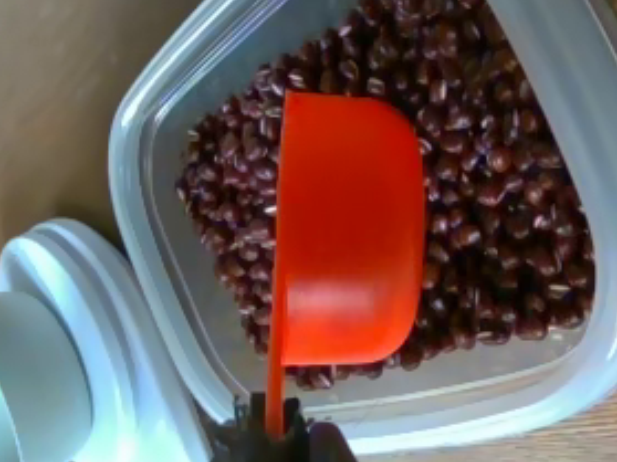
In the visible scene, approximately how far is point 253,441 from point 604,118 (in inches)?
3.03

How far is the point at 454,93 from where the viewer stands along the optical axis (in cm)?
17.4

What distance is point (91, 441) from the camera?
39.9 cm

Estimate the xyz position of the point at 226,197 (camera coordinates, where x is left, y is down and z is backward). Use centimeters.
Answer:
(2.6, -1.1, -22.8)

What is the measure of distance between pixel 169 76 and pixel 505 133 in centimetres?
9.4

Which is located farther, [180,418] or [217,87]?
[180,418]

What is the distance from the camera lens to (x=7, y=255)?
0.418 m

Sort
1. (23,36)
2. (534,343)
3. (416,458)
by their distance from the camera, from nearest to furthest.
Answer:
(534,343) → (416,458) → (23,36)

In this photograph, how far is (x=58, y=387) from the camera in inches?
14.51

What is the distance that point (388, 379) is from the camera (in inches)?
7.71

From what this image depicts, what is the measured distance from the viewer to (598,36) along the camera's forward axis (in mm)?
119

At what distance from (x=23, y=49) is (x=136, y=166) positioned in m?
0.247

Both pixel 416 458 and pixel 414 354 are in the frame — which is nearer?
pixel 414 354

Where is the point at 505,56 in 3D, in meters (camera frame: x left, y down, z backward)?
(-0.044, -0.039, -0.159)

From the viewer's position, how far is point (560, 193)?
0.155 m

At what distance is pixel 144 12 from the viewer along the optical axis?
12.81 inches

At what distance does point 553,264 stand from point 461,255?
30mm

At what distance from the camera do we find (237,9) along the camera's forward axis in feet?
0.561

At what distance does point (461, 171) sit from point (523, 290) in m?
0.033

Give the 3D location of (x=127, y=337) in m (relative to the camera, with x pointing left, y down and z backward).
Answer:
(0.094, 0.054, -0.372)

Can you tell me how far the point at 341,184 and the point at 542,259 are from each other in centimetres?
5.8

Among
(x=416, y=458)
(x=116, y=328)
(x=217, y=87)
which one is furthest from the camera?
(x=116, y=328)
